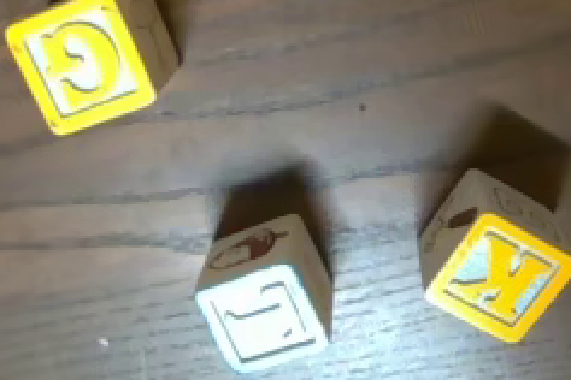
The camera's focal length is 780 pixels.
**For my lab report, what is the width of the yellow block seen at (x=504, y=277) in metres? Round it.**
0.03 m

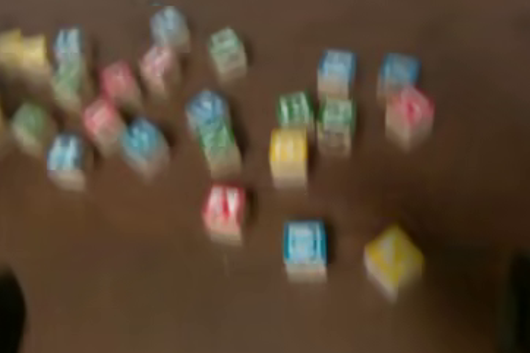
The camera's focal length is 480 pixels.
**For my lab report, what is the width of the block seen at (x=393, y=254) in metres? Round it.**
0.04 m

